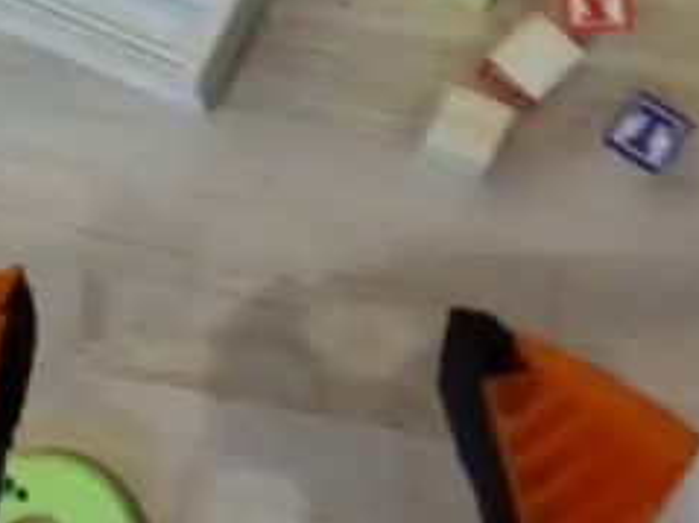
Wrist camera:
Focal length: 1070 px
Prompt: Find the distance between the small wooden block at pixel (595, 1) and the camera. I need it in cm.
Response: Close to 48.0 centimeters.

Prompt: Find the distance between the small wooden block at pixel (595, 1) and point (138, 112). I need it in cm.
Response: I'd say 20.9 centimeters.

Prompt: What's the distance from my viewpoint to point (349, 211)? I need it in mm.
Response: I'd say 494 millimeters.

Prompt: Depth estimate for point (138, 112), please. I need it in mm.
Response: Roughly 495 millimeters from the viewpoint.

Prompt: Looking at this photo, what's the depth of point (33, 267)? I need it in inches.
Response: It's roughly 19.0 inches from the lens.

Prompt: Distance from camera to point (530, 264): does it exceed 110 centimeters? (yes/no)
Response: No.

